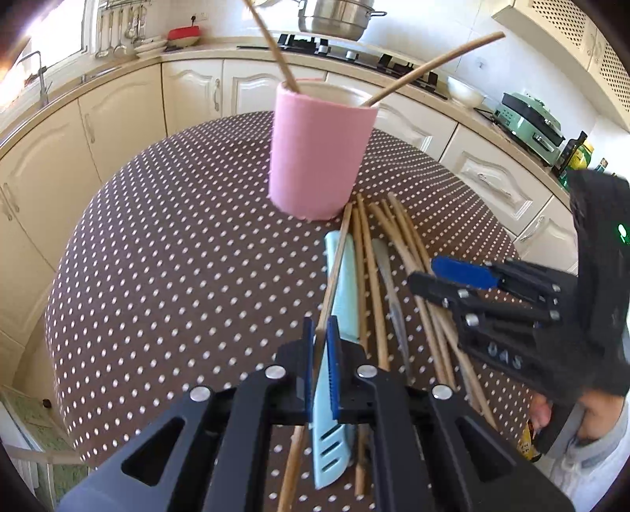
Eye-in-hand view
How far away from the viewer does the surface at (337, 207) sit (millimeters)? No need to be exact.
215

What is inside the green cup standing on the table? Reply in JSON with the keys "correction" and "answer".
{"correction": "The cup on the table is pink, not green.", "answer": "Wooden sticks are in it."}

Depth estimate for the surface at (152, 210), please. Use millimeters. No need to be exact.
186

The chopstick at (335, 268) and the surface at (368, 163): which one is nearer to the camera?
chopstick at (335, 268)

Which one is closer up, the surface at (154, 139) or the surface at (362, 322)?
surface at (362, 322)

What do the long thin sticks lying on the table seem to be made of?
Wood or bamboo

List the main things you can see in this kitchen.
Table, cup, sticks, light blue utensil, grippers, cabinets, stove, pot, bowls, hanging utensils

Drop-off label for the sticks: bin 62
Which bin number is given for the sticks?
Bin 62

